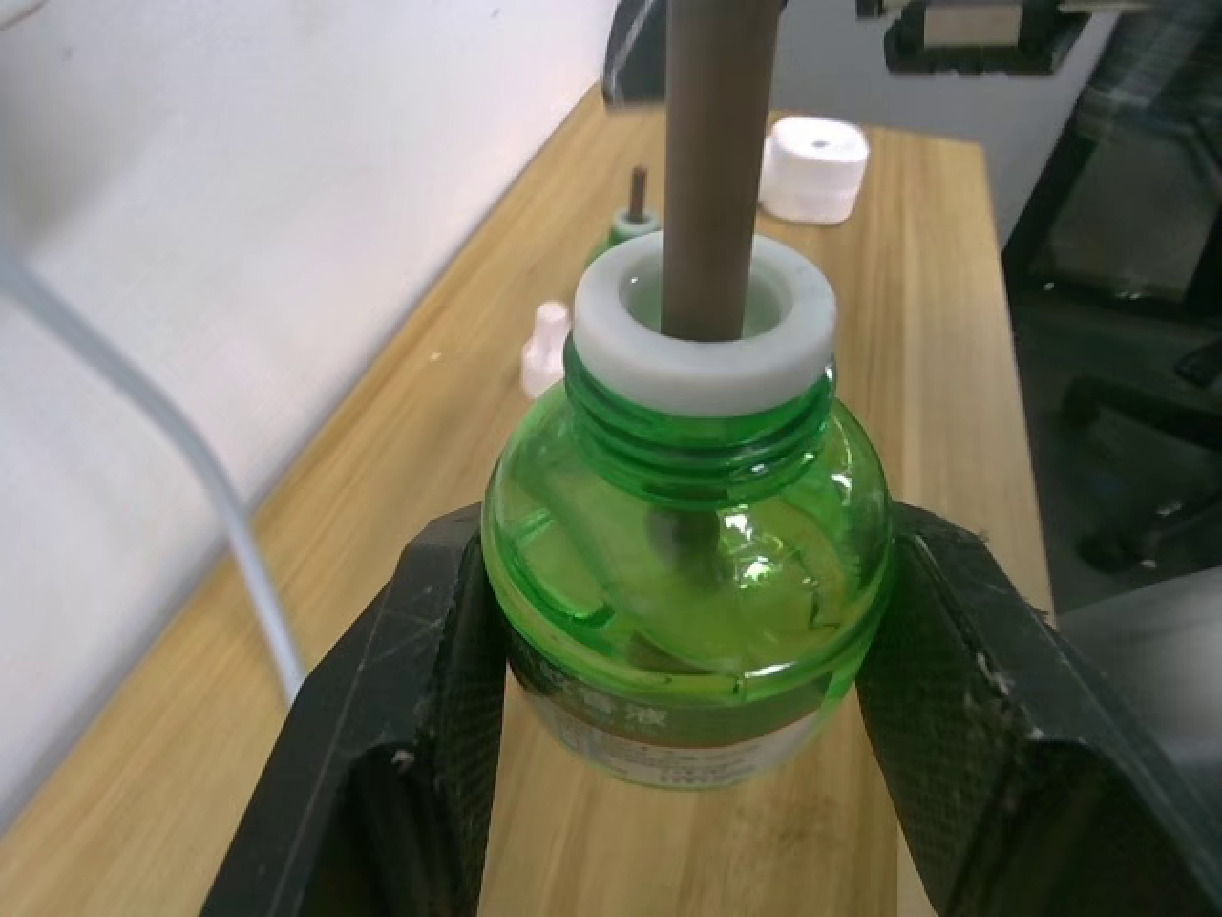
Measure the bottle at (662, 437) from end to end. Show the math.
Actual span ≈ 5.5 cm
Edges: (613, 248), (750, 775)
Span in the image = √((750 - 613)² + (775 - 248)²) = 545 px
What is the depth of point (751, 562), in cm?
6.8
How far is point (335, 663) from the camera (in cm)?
6.3
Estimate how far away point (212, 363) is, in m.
0.251
